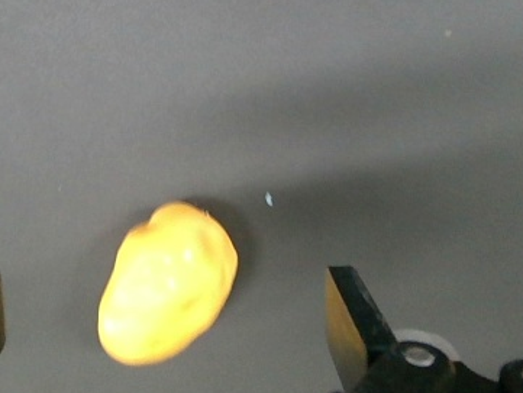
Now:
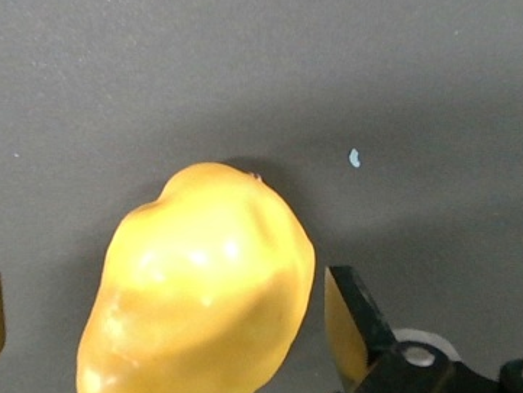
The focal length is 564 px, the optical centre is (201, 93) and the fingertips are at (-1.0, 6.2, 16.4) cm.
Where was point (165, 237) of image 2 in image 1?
[151, 250]
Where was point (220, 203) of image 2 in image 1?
[184, 229]
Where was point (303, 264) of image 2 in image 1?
[228, 268]
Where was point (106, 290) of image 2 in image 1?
[115, 281]
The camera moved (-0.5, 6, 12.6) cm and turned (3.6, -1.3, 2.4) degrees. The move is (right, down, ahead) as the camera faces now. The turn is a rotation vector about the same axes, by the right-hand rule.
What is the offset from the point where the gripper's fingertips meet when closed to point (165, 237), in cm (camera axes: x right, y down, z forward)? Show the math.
In image 1: (151, 250)
Lens distortion: small
Corrected for the turn = (151, 250) rotated by (-3.6, 1.3, -2.4) degrees = (170, 290)
Disparity in y = 290 - 237 = 53 px
Pixels from centre = 290 - 93 = 197 px
Depth = (focal length · move down - pixels from centre · move ahead) / disparity = (564 · 6 - 197 · 12.6) / 53 = (3384 - 2482.2) / 53 = 901.8 / 53 = 17.0 cm
Right of the camera = (x - centre x) · depth / focal length = (165 - 201) · 17.0 / 564 = -1.1 cm
Down from the camera = (y - centre y) · depth / focal length = (237 - 93) · 17.0 / 564 = 4.3 cm
From the fingertips = (right, down, depth) - fingertips = (-1.1, 4.3, 17.0) - (-1.0, 6.2, 16.4) = (-0.1, -1.9, 0.6) cm
Between the fingers? no
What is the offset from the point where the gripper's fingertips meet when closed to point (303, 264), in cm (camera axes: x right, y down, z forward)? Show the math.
In image 1: (228, 268)
Lens distortion: small
Corrected for the turn = (228, 268) rotated by (-3.6, 1.3, -2.4) degrees = (250, 306)
Disparity in x = 250 - 303 = -53 px
Pixels from centre = 250 - 201 = 49 px
Depth = (focal length · move right - pixels from centre · move ahead) / disparity = (564 · (-0.5) - 49 · 12.6) / (-53) = (-282 - 617.4) / (-53) = -899.4 / (-53) = 17.0 cm
Right of the camera = (x - centre x) · depth / focal length = (303 - 201) · 17.0 / 564 = 3.1 cm
Down from the camera = (y - centre y) · depth / focal length = (264 - 93) · 17.0 / 564 = 5.2 cm
From the fingertips = (right, down, depth) - fingertips = (3.1, 5.2, 17.0) - (-1.0, 6.2, 16.4) = (4.1, -1.0, 0.6) cm
Between the fingers? maybe
